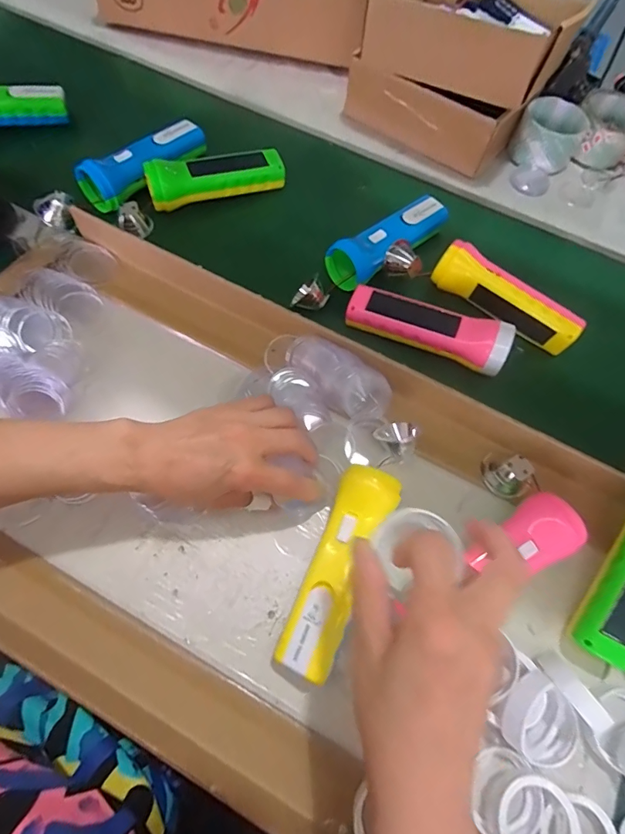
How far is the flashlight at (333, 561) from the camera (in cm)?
34.0
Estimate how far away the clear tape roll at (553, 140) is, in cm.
56.9
